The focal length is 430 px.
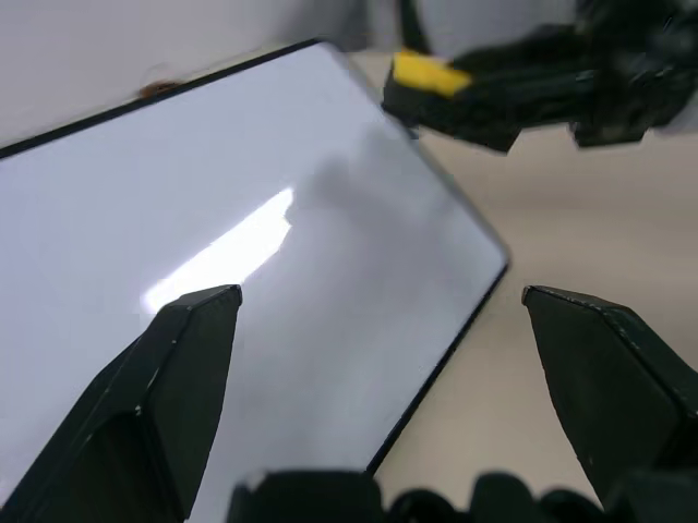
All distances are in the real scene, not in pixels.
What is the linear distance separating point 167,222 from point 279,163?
2.76 inches

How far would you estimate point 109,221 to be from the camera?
17.4 centimetres

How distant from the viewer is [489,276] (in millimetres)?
278

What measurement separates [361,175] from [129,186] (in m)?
0.13

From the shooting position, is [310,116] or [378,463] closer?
[378,463]

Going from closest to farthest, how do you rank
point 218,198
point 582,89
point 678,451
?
point 678,451 → point 582,89 → point 218,198

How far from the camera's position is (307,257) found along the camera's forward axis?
216mm

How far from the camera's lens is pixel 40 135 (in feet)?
0.58

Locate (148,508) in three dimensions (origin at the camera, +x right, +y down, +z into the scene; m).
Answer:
(-0.030, 0.037, 0.064)

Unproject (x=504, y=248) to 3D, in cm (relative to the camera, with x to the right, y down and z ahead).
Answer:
(10.8, -1.0, 29.9)

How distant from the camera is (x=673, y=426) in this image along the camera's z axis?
60mm

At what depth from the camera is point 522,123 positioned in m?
0.17

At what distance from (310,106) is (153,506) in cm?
23.3

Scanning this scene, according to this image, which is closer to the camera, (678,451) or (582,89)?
(678,451)

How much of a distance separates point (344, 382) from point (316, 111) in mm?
159

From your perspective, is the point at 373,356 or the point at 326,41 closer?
the point at 373,356

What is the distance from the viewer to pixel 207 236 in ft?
0.64

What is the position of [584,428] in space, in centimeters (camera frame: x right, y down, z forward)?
(4.4, 3.1, 7.9)

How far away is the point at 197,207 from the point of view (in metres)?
0.20

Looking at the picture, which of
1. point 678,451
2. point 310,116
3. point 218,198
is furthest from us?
point 310,116

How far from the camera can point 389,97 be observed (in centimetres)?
18.9

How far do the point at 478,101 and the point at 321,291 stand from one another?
110mm

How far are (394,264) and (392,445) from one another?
95 millimetres
